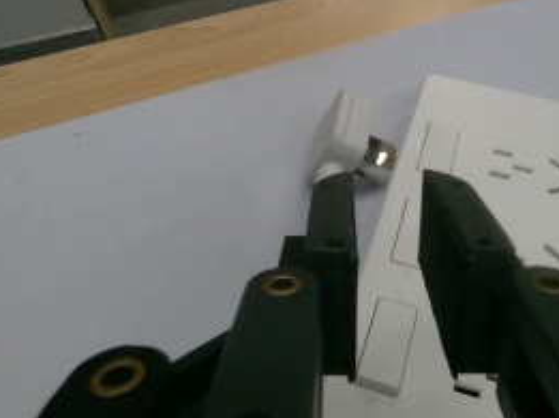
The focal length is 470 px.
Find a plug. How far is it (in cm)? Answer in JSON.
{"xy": [350, 151], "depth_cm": 19.3}
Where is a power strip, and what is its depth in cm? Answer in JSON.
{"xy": [510, 140], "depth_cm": 20.4}
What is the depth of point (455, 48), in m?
0.282
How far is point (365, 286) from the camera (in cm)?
16.2
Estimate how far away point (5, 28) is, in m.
1.136
